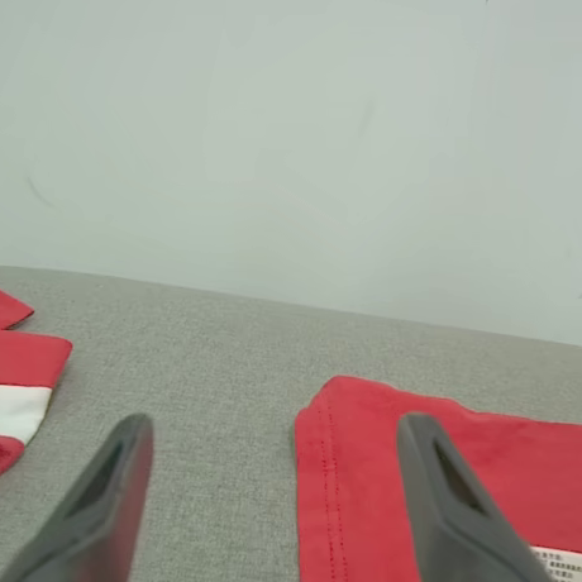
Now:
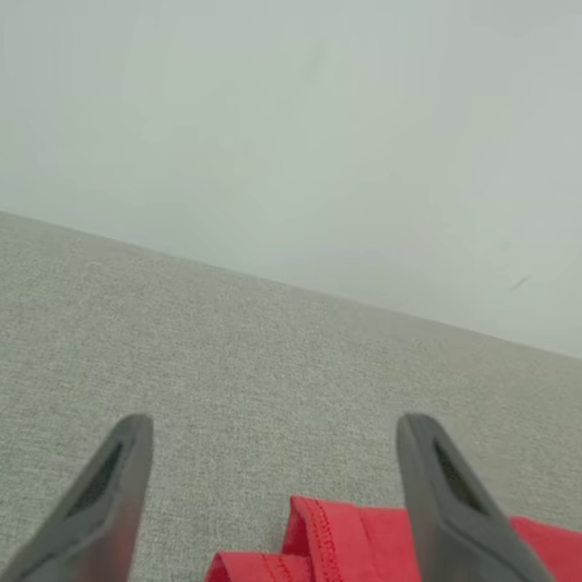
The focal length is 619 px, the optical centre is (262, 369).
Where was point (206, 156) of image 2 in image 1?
[278, 206]
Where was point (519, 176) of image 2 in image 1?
[577, 188]
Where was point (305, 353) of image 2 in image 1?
[381, 368]
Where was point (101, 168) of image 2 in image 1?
[187, 228]
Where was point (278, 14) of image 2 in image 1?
[331, 74]
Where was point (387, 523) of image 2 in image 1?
hidden
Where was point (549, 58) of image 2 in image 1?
out of view
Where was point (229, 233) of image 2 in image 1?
[305, 273]
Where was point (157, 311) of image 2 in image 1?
[248, 344]
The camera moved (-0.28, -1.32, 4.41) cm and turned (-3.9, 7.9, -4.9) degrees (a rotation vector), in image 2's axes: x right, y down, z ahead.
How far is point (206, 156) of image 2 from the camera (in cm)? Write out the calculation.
Same point in image 1: (278, 206)
Lens distortion: small
With the camera's turn undone = (278, 206) rotated by (3.9, -7.9, 4.9) degrees = (208, 158)
Parallax in x = 208 − 206 = 2 px, too small to triangulate
Depth ≈ 53.0 cm
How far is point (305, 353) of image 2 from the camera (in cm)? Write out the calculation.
Same point in image 1: (381, 368)
Lens distortion: small
With the camera's turn undone = (381, 368) rotated by (3.9, -7.9, 4.9) degrees = (296, 333)
Parallax in y = 333 − 353 = -20 px
Pixels from centre = 333 − 369 = -36 px
Depth = (focal length × move down − pixels from centre × move ahead) ÷ parallax = (619 × (-1.32) − (-36) × 4.41) ÷ (-20) = (-817.08 − (-158.76)) ÷ (-20) = -658.32 ÷ (-20) = 32.9 cm
